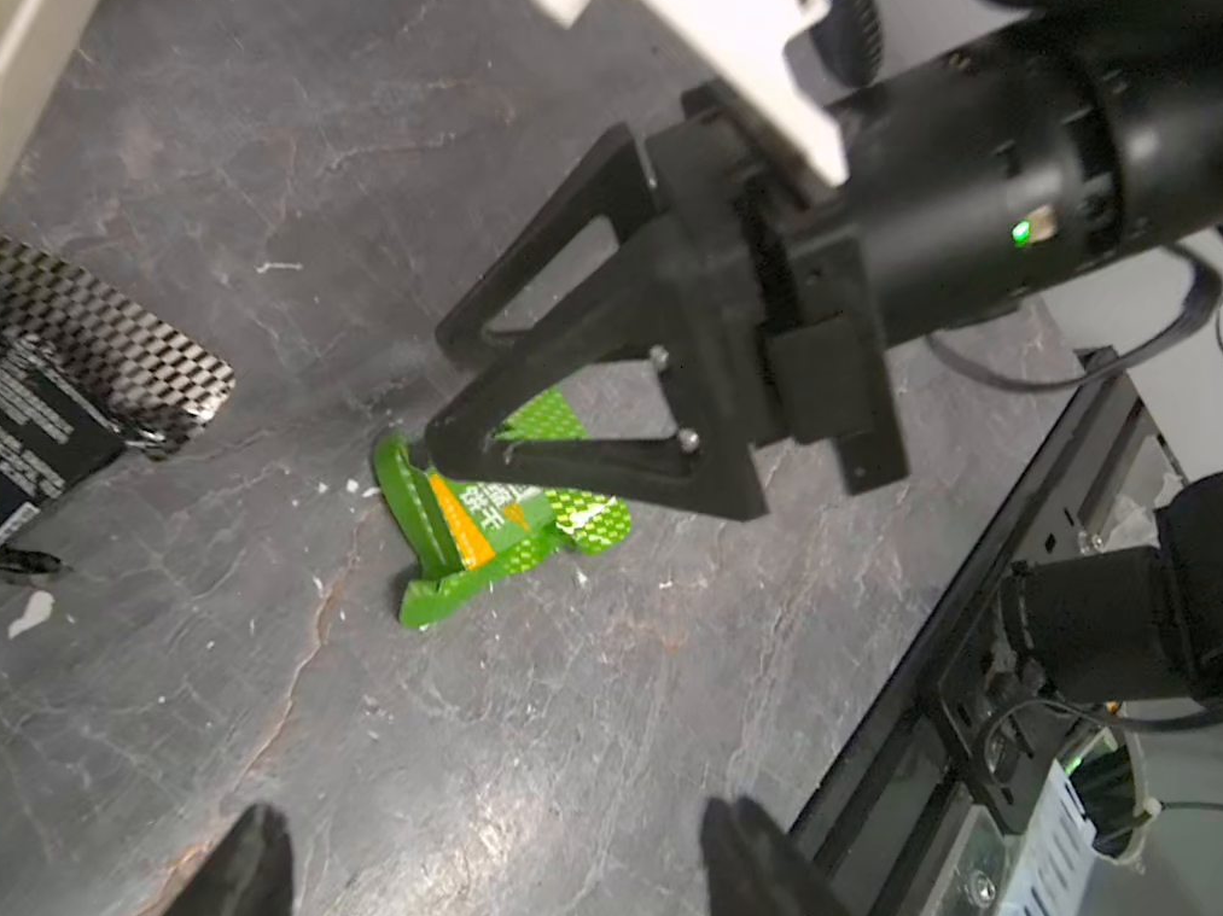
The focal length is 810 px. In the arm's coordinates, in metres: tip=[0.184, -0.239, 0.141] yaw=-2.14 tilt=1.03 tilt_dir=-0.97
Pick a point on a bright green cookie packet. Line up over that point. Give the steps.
Bright green cookie packet: pixel (484, 531)
Where the gripper would land: (190, 810)
Error right in the image ~ 0.070 m
Error up in the image ~ 0.070 m
Image right, in the arm's axes = (cos(yaw), sin(yaw)) = (cos(-2.14), sin(-2.14)) = (-0.539, -0.842)
Image up, in the arm's axes = (-sin(yaw), cos(yaw)) = (0.842, -0.539)
Move = error right * image right + error up * image up = 0.070 * (-0.539, -0.842) + 0.070 * (0.842, -0.539) = (0.021, -0.097) m
New position = tip + move = (0.184, -0.239) + (0.021, -0.097) = (0.205, -0.336) m
Length of the move = sqrt(0.021**2 + (-0.097)**2) = 0.099 m
Lined up already (within 0.02 m)? 0.099 >= 0.02, so no
